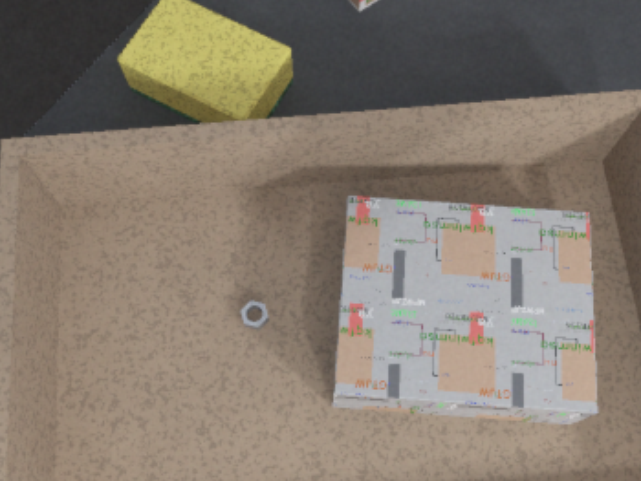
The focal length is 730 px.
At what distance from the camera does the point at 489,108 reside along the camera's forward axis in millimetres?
448

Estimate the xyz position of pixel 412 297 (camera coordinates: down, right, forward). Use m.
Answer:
(0.034, 0.054, 0.426)

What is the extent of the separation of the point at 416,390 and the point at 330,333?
3.29 inches

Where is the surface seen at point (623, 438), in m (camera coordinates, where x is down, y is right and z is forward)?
(0.123, 0.189, 0.444)

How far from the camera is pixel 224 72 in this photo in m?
0.50

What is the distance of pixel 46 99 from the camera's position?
89.8cm

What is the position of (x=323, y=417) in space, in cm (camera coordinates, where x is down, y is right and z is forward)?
(11.1, 0.2, 45.0)

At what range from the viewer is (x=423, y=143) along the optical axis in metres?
0.47

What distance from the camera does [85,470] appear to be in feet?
1.44

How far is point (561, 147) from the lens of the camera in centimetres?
49.0

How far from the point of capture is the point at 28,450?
402 millimetres

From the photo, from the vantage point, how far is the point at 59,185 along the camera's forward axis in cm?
47.8

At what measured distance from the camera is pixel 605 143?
491 mm
